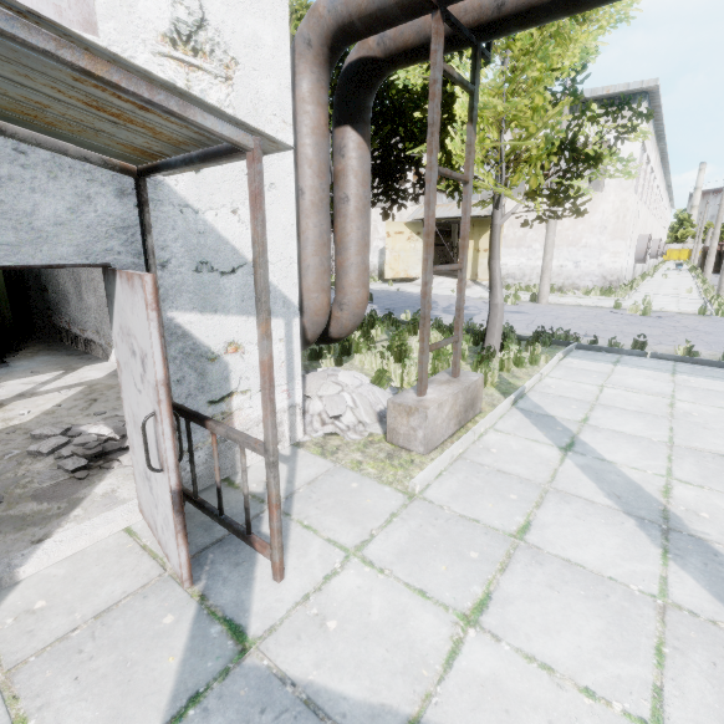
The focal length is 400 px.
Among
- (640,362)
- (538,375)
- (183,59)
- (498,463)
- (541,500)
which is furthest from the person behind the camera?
(640,362)

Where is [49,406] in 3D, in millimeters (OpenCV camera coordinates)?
(-4730, 660, 6006)

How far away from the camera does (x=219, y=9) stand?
3.41 metres

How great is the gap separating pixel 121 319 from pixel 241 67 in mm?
2667

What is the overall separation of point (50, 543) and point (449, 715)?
3.21 m

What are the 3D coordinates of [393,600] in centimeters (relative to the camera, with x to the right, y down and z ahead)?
(22, 169, 288)

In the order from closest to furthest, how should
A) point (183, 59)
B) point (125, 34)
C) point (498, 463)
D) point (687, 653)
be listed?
point (687, 653)
point (125, 34)
point (183, 59)
point (498, 463)

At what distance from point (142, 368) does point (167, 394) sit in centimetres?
35

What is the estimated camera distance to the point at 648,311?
14.8m

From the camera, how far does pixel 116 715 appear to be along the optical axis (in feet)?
7.12

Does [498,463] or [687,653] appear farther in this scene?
[498,463]

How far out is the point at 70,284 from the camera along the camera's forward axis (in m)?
8.83

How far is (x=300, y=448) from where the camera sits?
5.00 m

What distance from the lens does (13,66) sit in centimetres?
173

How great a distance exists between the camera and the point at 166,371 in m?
2.42

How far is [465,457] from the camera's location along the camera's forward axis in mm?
4813

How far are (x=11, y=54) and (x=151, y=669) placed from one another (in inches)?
127

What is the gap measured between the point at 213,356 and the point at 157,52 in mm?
2567

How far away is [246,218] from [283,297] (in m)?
0.95

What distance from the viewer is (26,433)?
513 cm

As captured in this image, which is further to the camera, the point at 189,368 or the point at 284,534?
the point at 189,368

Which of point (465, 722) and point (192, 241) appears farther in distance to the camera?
point (192, 241)

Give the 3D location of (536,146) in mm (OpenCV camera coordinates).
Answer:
(3270, -4049, 7359)
